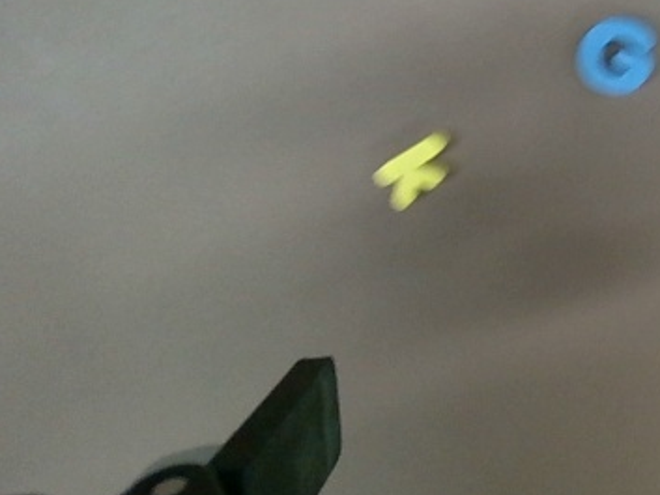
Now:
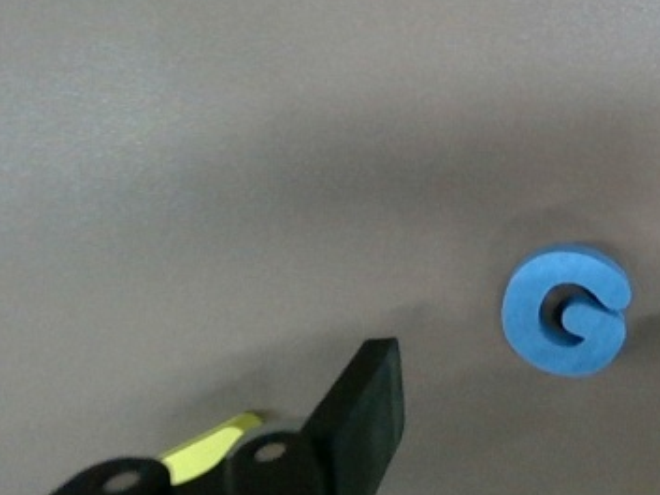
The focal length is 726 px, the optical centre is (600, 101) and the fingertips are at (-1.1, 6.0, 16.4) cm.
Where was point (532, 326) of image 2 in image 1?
[596, 68]
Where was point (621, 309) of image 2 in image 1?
[650, 50]
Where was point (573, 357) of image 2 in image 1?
[621, 82]
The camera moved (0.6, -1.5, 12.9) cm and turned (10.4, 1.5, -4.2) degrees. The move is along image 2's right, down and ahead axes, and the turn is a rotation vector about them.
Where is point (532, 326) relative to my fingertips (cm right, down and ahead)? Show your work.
In image 1: (596, 68)
Lens distortion: small
With the camera's turn undone = (596, 68) rotated by (-10.4, -1.5, 4.2) degrees = (574, 199)
Shift in y = 199 - 326 = -127 px
Pixels from centre = 199 - 101 = 98 px
Depth = (focal length · move down - pixels from centre · move ahead) / shift = (726 · (-1.5) - 98 · 12.9) / (-127) = (-1089 - 1264.2) / (-127) = -2353.2 / (-127) = 18.5 cm
Right of the camera = (x - centre x) · depth / focal length = (532 - 600) · 18.5 / 726 = -1.7 cm
Down from the camera = (y - centre y) · depth / focal length = (326 - 101) · 18.5 / 726 = 5.7 cm
From the fingertips = (right, down, depth) - fingertips = (-1.7, 5.7, 18.5) - (-1.1, 6.0, 16.4) = (-0.6, -0.3, 2.1) cm
Would closing now pinch that exact spot? no
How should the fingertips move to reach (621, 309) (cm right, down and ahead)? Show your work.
In image 1: (650, 50)
Lens distortion: small
With the camera's turn undone = (650, 50) rotated by (-10.4, -1.5, 4.2) degrees = (630, 185)
Shift in y = 185 - 309 = -124 px
Pixels from centre = 185 - 101 = 84 px
Depth = (focal length · move down - pixels from centre · move ahead) / shift = (726 · (-1.5) - 84 · 12.9) / (-124) = (-1089 - 1083.6) / (-124) = -2172.6 / (-124) = 17.5 cm
Right of the camera = (x - centre x) · depth / focal length = (621 - 600) · 17.5 / 726 = 0.5 cm
Down from the camera = (y - centre y) · depth / focal length = (309 - 101) · 17.5 / 726 = 5.0 cm
From the fingertips = (right, down, depth) - fingertips = (0.5, 5.0, 17.5) - (-1.1, 6.0, 16.4) = (1.6, -1.0, 1.1) cm
Would closing now pinch that exact spot? maybe
